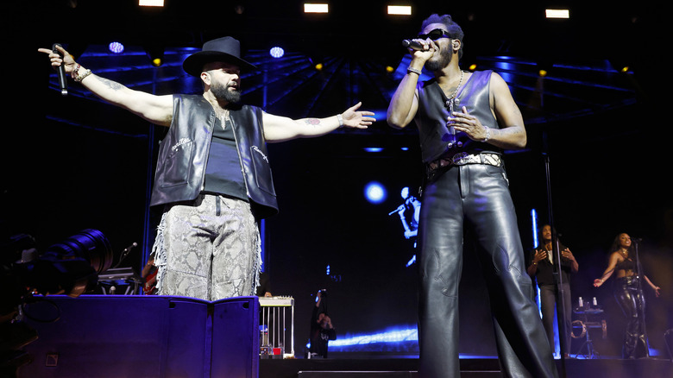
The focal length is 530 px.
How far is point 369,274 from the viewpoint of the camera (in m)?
11.7

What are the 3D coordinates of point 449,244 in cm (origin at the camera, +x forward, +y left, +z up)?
(268, -57, -28)

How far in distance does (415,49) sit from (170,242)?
170 cm

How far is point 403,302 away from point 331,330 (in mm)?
2423

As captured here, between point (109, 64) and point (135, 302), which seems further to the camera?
point (109, 64)

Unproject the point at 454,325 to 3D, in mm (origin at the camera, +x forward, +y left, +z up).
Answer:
(2592, -576, -668)

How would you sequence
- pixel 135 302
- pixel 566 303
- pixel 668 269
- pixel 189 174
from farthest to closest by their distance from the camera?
pixel 668 269, pixel 566 303, pixel 189 174, pixel 135 302

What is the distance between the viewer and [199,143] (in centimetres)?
310

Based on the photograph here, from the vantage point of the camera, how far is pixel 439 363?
8.22 feet

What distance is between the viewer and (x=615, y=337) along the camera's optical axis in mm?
10539

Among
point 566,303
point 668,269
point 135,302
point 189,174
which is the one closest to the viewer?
point 135,302

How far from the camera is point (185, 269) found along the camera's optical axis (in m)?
2.85

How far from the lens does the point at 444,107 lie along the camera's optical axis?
9.51ft

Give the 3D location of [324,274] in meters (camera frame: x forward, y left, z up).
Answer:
(11.68, 0.26, -1.87)

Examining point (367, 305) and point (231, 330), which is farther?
point (367, 305)

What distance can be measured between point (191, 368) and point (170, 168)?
114 centimetres

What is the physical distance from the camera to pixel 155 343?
2.49 meters

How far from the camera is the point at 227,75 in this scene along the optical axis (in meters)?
3.37

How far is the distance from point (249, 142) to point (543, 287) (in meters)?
6.45

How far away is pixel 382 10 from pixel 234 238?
170 inches

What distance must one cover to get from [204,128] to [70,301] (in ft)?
3.93

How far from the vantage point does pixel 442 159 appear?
2840mm

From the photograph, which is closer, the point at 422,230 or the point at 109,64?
the point at 422,230
